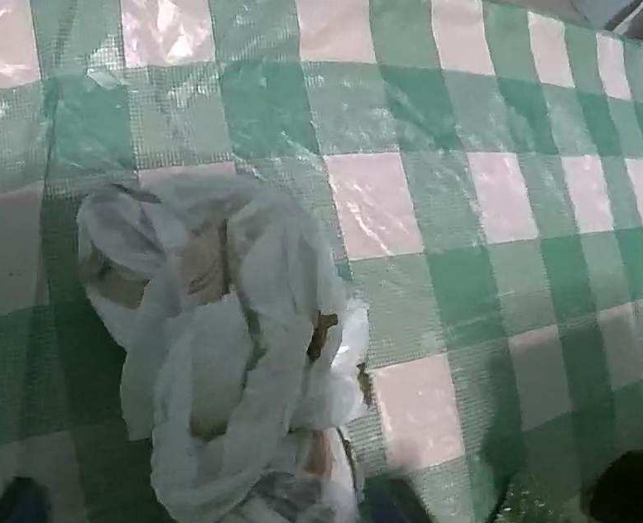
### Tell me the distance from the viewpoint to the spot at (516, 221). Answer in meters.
0.192m

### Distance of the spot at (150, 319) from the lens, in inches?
3.8in

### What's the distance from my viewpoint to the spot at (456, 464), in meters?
0.157m

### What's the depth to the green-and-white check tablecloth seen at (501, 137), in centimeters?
19.7cm

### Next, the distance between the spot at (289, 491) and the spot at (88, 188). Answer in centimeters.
9.7cm

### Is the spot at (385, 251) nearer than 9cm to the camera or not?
no

